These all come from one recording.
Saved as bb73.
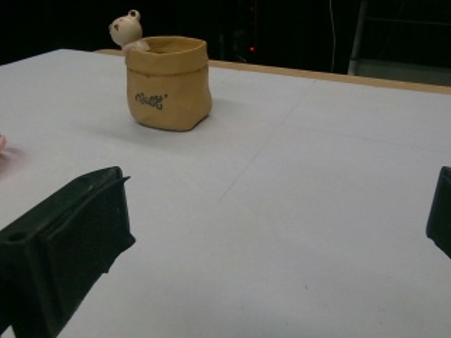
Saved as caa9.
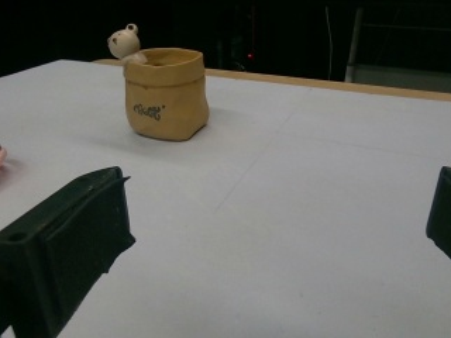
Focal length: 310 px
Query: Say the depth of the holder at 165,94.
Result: 11.4 inches
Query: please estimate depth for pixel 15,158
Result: 12.2 inches
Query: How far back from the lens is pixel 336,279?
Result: 6.6 inches
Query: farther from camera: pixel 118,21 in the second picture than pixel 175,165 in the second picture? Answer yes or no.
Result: yes
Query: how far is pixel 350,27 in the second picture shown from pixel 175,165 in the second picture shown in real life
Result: 59.8 inches
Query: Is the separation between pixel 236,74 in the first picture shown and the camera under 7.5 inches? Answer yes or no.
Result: no
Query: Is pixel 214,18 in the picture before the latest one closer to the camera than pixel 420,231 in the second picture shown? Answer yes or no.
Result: no
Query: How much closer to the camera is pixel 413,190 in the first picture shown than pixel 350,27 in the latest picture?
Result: 49.0 inches
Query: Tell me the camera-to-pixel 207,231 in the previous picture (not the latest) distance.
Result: 7.7 inches
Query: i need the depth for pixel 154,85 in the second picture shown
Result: 11.2 inches
